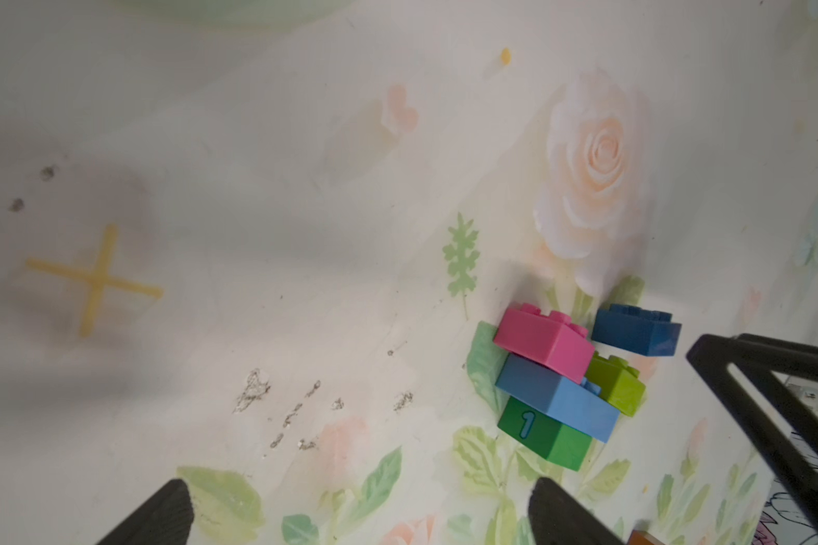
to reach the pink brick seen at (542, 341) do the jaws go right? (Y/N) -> Y
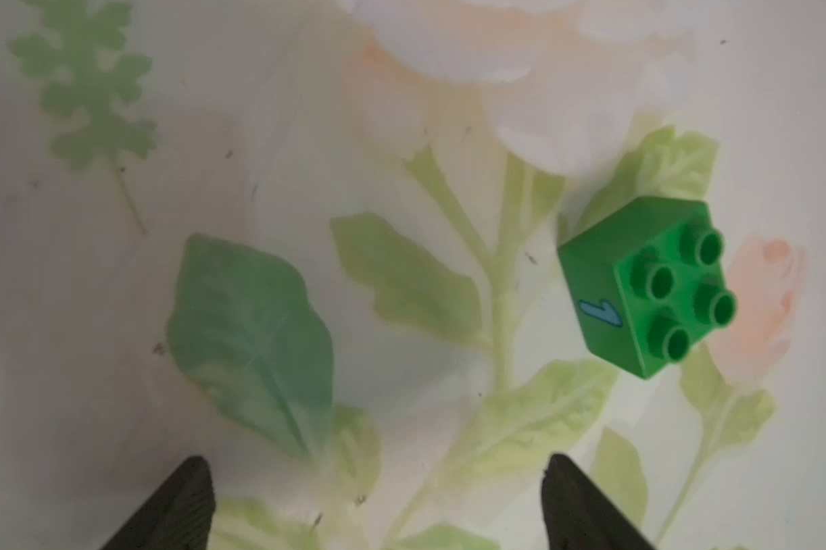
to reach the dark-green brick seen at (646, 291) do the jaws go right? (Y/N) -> Y
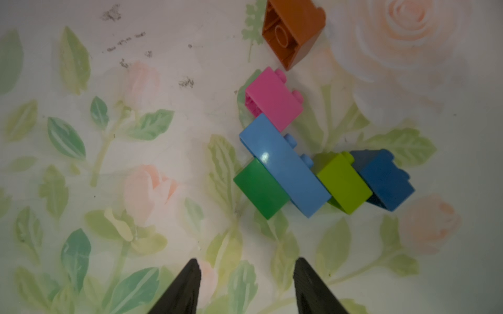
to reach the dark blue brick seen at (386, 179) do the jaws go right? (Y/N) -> Y
